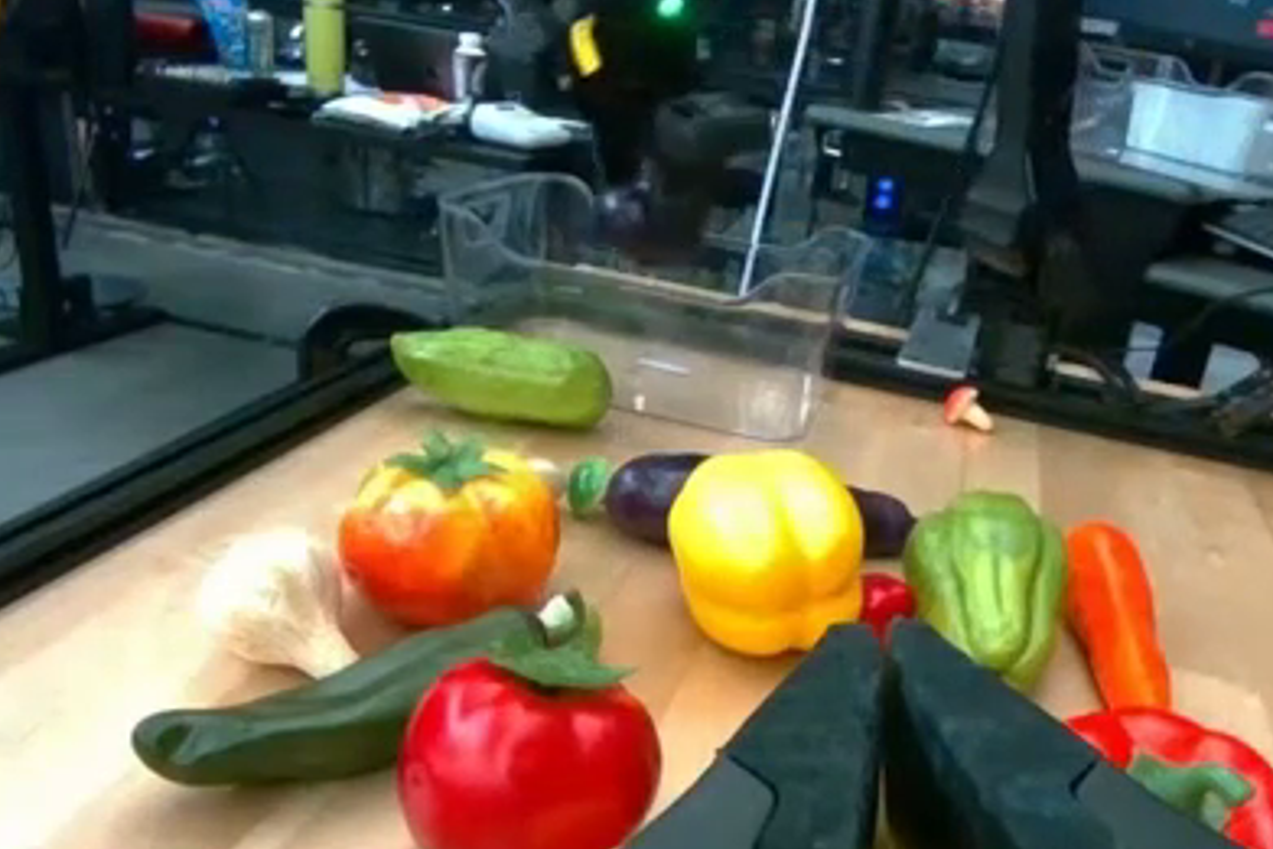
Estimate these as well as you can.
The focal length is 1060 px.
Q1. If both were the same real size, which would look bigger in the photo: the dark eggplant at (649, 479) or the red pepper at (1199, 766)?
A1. the red pepper

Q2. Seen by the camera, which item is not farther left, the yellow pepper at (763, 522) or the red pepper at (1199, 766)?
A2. the red pepper

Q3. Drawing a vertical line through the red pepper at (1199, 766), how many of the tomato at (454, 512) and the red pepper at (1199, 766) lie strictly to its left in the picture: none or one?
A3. one

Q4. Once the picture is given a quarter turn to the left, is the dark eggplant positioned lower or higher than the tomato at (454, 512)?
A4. higher

